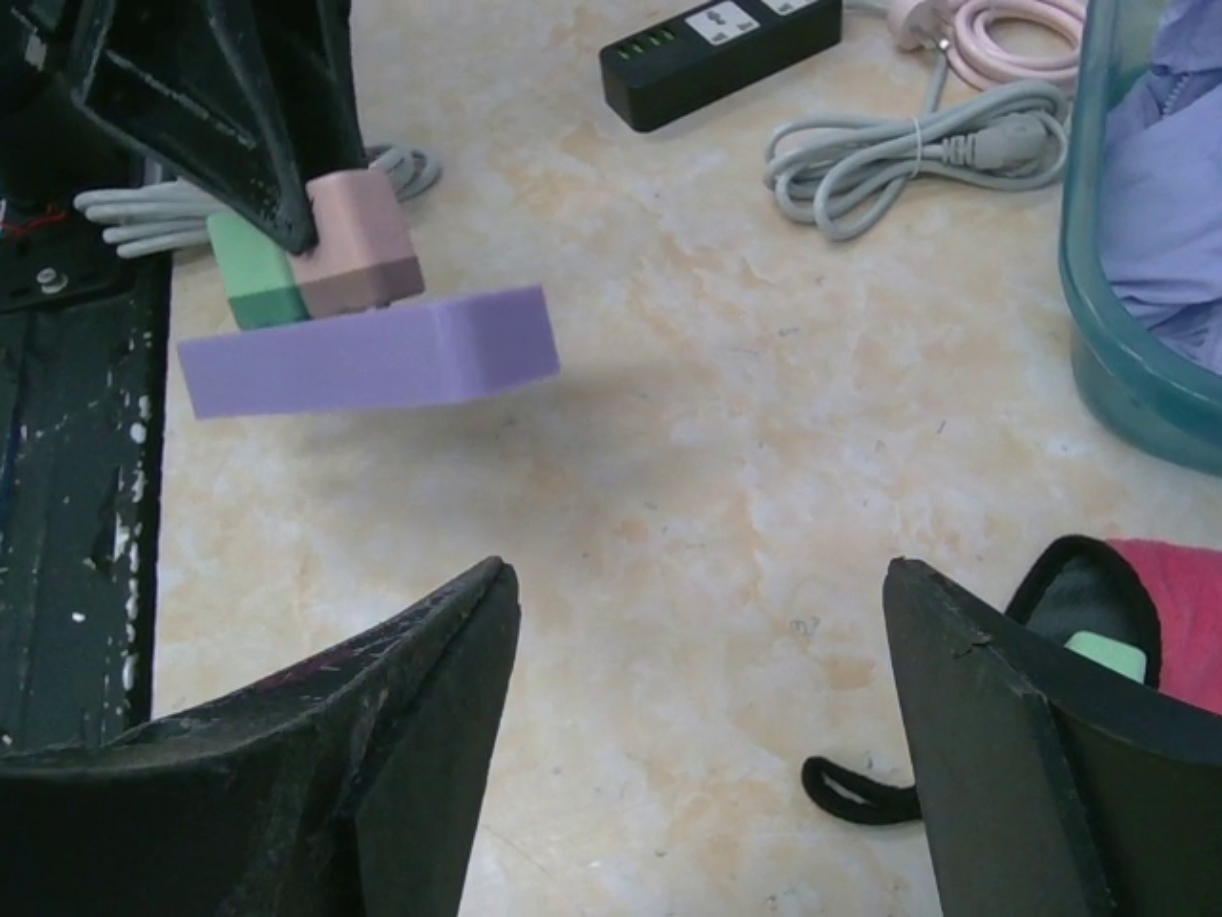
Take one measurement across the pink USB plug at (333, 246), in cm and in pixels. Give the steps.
Physical span ~ 4.2 cm
Opposite edges: (291, 260), (406, 224)
Apparent span = sqrt((406 - 291)**2 + (260 - 224)**2) = 121 px
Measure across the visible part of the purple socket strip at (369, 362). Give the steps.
Physical span ~ 2.9 cm
Opposite edges: (363, 315), (375, 407)
Apparent span = sqrt((375 - 363)**2 + (407 - 315)**2) = 93 px
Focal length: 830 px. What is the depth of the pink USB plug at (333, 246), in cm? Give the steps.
Distance from the camera = focal length * physical span / apparent span = 830 * 4.2 / 121 = 28.8 cm
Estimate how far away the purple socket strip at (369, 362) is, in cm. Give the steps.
Distance from the camera = focal length * physical span / apparent span = 830 * 2.9 / 93 = 25.9 cm
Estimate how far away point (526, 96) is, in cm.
52.1
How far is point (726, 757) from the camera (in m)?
0.316
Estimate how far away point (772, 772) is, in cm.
31.3
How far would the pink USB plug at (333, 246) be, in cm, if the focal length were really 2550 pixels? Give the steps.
Distance from the camera = focal length * physical span / apparent span = 2550 * 4.2 / 121 = 88.5 cm
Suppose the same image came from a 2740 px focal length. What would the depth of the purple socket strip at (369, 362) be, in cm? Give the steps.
Distance from the camera = focal length * physical span / apparent span = 2740 * 2.9 / 93 = 85.4 cm
